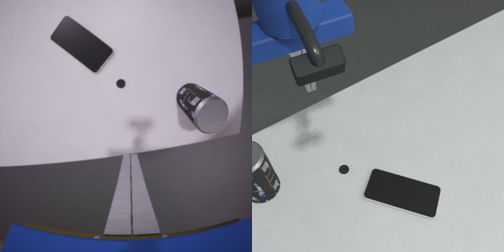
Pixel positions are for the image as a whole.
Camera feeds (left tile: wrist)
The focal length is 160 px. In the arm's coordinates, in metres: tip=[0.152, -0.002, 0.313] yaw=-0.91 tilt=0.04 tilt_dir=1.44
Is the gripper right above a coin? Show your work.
Coin: pixel (120, 83)
Where the gripper would land: (131, 97)
Error right in the picture ≈ -0.023 m
Error up in the picture ≈ 0.032 m
Picture right, in the arm's axes = (cos(yaw), sin(yaw)) = (cos(-0.91), sin(-0.91)) = (0.614, -0.790)
Picture up, in the arm's axes = (-sin(yaw), cos(yaw)) = (0.790, 0.614)
Move = error right * picture right + error up * picture up = -0.023 * (0.614, -0.790) + 0.032 * (0.790, 0.614) = (0.011, 0.038) m
Target = tip + move = (0.152, -0.002) + (0.011, 0.038) = (0.163, 0.036) m
Distance to move = sqrt(0.011^2 + 0.038^2) = 0.040 m
Lined up (within 0.02 m)? 0.040 >= 0.02, so no
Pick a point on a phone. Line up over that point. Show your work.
Phone: pixel (81, 44)
Where the gripper would land: (131, 97)
Error right in the picture ≈ -0.100 m
Error up in the picture ≈ 0.124 m
Picture right, in the arm's axes = (cos(yaw), sin(yaw)) = (cos(-0.91), sin(-0.91)) = (0.614, -0.790)
Picture up, in the arm's axes = (-sin(yaw), cos(yaw)) = (0.790, 0.614)
Move = error right * picture right + error up * picture up = -0.100 * (0.614, -0.790) + 0.124 * (0.790, 0.614) = (0.037, 0.155) m
Target = tip + move = (0.152, -0.002) + (0.037, 0.155) = (0.189, 0.153) m
Distance to move = sqrt(0.037^2 + 0.155^2) = 0.159 m
Lined up before moving (within 0.02 m)? 0.159 >= 0.02, so no
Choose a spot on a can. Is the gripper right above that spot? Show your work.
Can: pixel (203, 107)
Where the gripper would land: (131, 97)
Error right in the picture ≈ 0.111 m
Error up in the picture ≈ 0.017 m (as if seen from straight overhead; perspective puts the point's pixel below the landing spot)
Picture right, in the arm's axes = (cos(yaw), sin(yaw)) = (cos(-0.91), sin(-0.91)) = (0.614, -0.790)
Picture up, in the arm's axes = (-sin(yaw), cos(yaw)) = (0.790, 0.614)
Move = error right * picture right + error up * picture up = 0.111 * (0.614, -0.790) + 0.017 * (0.790, 0.614) = (0.082, -0.077) m
Target = tip + move = (0.152, -0.002) + (0.082, -0.077) = (0.234, -0.079) m
Distance to move = sqrt(0.082^2 + (-0.077)^2) = 0.112 m
Lined up (within 0.02 m)? 0.112 >= 0.02, so no
